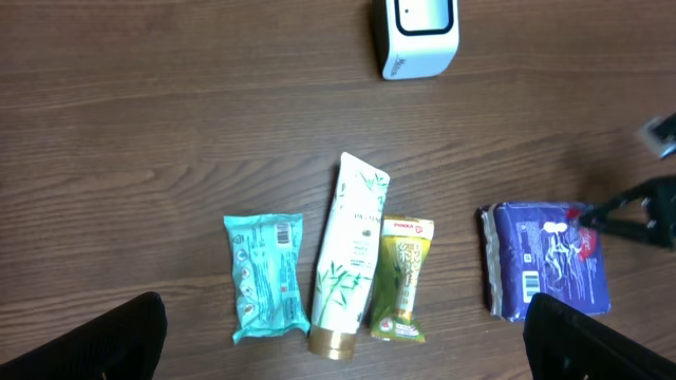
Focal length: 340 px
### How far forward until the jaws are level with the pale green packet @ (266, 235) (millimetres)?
237 mm

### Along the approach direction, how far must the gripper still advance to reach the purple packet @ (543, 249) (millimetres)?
232 mm

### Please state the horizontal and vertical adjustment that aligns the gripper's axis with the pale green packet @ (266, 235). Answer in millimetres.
Left: 77 mm; down: 132 mm

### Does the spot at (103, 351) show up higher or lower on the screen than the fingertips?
Lower

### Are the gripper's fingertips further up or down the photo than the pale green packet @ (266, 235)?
Down

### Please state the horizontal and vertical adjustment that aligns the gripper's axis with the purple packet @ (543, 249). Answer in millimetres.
Right: 220 mm; down: 146 mm

